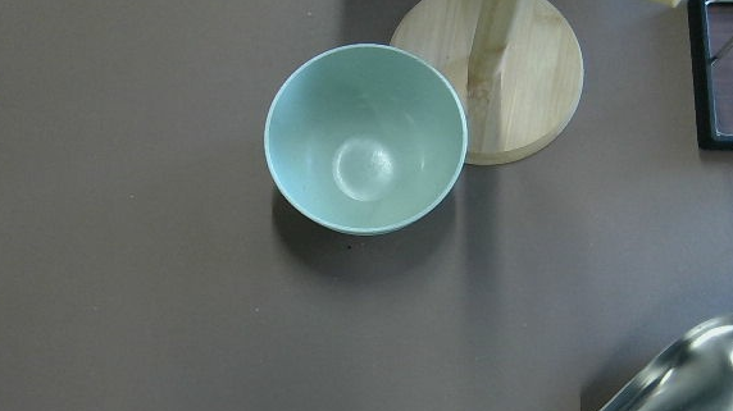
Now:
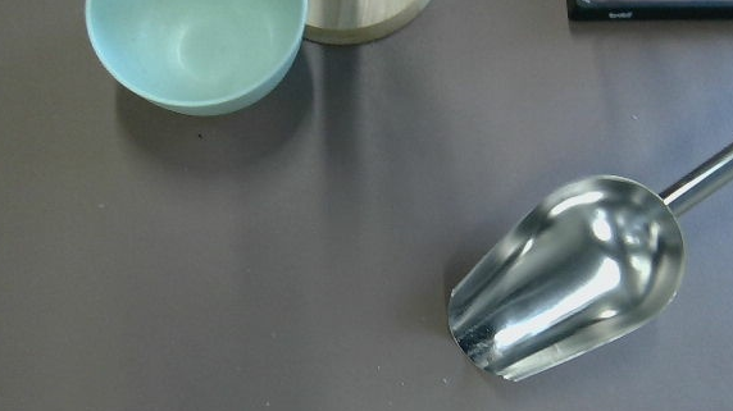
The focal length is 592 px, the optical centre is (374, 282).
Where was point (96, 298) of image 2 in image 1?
[249, 399]
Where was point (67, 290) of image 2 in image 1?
[221, 389]
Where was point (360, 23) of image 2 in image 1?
[503, 148]
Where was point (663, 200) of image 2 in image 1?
out of view
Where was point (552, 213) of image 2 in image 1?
[693, 345]
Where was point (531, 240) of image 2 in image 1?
[671, 369]
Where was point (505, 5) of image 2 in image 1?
[638, 132]
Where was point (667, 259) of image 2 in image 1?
out of view
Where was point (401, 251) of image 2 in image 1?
[538, 367]
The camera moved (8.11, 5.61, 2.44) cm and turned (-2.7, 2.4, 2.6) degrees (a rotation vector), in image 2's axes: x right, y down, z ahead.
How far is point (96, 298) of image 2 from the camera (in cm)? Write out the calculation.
Match in image 1: (249, 399)
Lens distortion: small
With the camera's turn undone = (249, 399) rotated by (2.7, -2.4, -2.6) degrees = (229, 377)
Shift in x = 229 − 96 = 133 px
Pixels from centre = 229 − 374 = -145 px
Depth = (focal length × move right − pixels from centre × move ahead) ÷ shift = (592 × 8.11 − (-145) × 2.44) ÷ 133 = (4801.12 − (-353.8)) ÷ 133 = 5154.92 ÷ 133 = 38.8 cm
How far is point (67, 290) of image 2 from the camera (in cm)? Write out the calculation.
Match in image 1: (221, 389)
Lens distortion: small
With the camera's turn undone = (221, 389) rotated by (2.7, -2.4, -2.6) degrees = (200, 369)
Shift in x = 200 − 67 = 133 px
Pixels from centre = 200 − 374 = -174 px
Depth = (focal length × move right − pixels from centre × move ahead) ÷ shift = (592 × 8.11 − (-174) × 2.44) ÷ 133 = (4801.12 − (-424.56)) ÷ 133 = 5225.68 ÷ 133 = 39.3 cm
